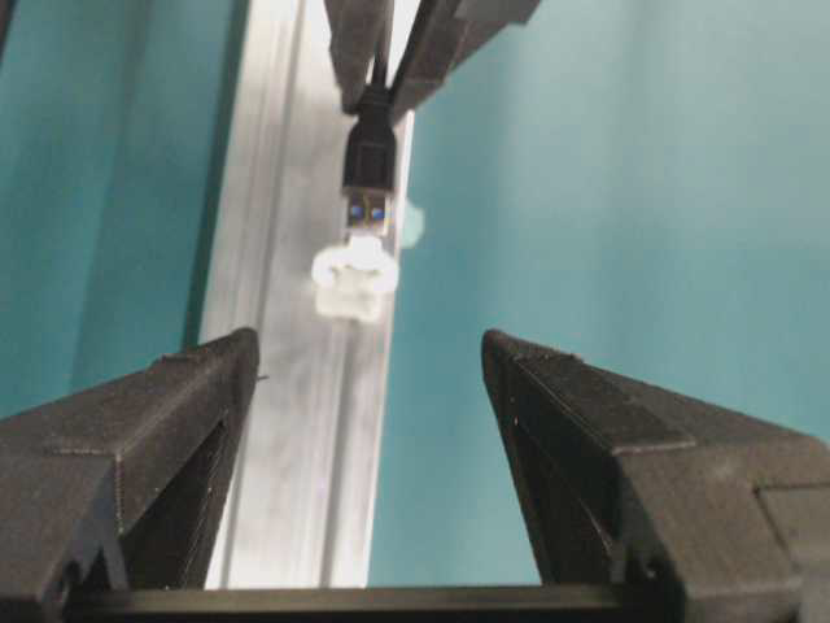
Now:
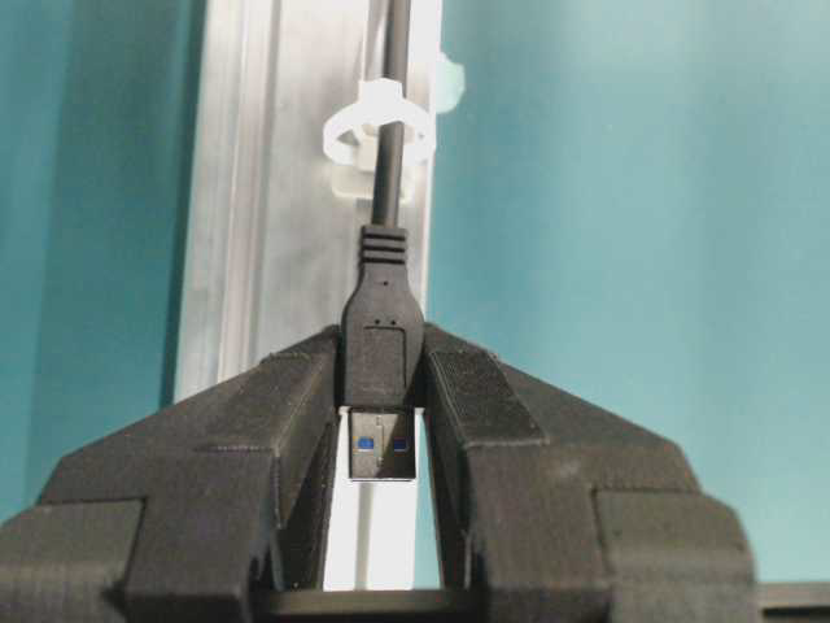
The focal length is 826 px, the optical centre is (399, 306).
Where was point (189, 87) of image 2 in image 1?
[206, 217]
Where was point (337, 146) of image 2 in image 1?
[322, 271]
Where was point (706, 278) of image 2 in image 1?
hidden
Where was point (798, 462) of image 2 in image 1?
hidden
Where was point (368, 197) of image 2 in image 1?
[344, 316]
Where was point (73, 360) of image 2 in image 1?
hidden
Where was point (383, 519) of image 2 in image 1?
[341, 570]
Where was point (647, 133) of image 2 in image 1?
[566, 272]
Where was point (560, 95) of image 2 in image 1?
[499, 239]
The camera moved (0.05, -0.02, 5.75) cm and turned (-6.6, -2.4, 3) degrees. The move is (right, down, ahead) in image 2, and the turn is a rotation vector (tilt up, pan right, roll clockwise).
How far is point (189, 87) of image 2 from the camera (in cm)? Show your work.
Match in image 1: (206, 217)
Lens distortion: small
Without the rotation = (206, 217) rotated by (6.6, 2.4, -3) degrees = (232, 130)
Disparity in x = 232 - 189 = 43 px
Pixels from centre = 232 - 399 = -167 px
Depth = (focal length * move right - pixels from centre * move ahead) / disparity = (826 * 0.05 - (-167) * 5.75) / 43 = (41.3 - (-960.25)) / 43 = 1001.55 / 43 = 23.3 cm
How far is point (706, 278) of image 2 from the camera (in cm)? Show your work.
Match in image 1: hidden, so can't triangulate
Estimated depth: about 23.5 cm
